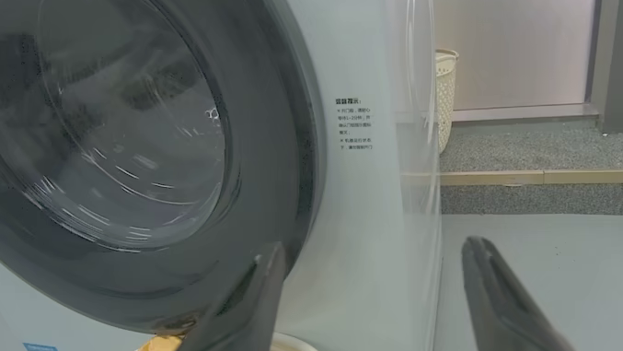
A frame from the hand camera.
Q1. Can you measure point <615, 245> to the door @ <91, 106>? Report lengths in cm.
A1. 97.9 centimeters

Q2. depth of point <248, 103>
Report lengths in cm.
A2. 39.2 centimeters

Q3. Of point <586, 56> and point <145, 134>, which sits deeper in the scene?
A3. point <586, 56>

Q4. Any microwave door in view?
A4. no

